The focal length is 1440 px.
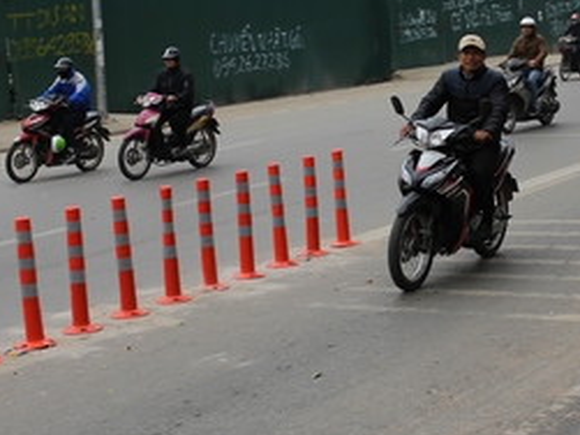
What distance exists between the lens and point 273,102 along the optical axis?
29.9m

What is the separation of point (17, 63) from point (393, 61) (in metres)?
12.6

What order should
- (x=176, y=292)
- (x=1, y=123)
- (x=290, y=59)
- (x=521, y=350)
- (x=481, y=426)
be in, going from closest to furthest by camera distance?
(x=481, y=426), (x=521, y=350), (x=176, y=292), (x=1, y=123), (x=290, y=59)

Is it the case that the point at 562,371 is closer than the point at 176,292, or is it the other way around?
the point at 562,371

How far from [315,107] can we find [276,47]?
4083 mm

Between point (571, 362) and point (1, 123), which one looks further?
point (1, 123)

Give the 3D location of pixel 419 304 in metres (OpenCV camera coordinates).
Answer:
(0.82, 0.55, 9.09)

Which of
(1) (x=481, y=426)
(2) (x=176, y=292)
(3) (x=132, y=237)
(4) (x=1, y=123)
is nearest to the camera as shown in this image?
(1) (x=481, y=426)

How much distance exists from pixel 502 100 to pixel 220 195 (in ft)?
17.5

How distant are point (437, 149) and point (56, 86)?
881 centimetres

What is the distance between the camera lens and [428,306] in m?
9.02

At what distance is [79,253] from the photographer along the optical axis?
8.65 m

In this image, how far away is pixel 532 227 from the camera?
1183 centimetres

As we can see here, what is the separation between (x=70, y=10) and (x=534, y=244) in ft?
56.8

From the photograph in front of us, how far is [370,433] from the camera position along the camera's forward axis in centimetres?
635

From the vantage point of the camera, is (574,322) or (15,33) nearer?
(574,322)

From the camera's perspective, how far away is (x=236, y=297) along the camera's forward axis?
9.54 metres

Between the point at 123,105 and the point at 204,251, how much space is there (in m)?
18.2

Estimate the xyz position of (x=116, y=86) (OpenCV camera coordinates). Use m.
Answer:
(-3.27, -2.49, 27.75)

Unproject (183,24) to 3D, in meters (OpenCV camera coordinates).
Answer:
(-2.12, -3.87, 29.08)

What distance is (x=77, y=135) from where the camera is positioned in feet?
58.3

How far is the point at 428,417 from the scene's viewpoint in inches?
258

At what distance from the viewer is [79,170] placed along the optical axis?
59.8 ft
